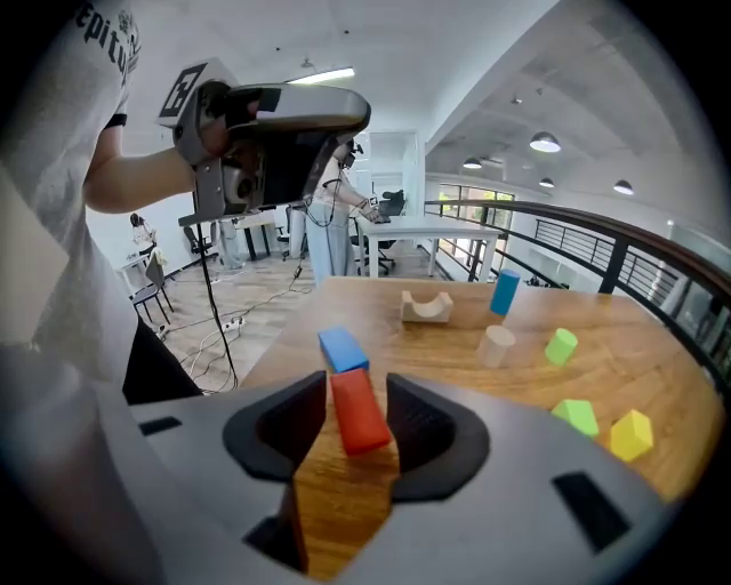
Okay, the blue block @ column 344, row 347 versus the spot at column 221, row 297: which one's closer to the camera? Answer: blue block @ column 344, row 347
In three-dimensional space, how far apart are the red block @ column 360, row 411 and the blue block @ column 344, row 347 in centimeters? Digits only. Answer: 6.8
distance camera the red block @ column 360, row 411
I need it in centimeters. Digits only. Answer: 9.7
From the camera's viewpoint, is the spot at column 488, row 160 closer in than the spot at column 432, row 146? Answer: Nope.
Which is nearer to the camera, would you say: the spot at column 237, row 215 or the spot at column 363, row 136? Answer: spot at column 237, row 215
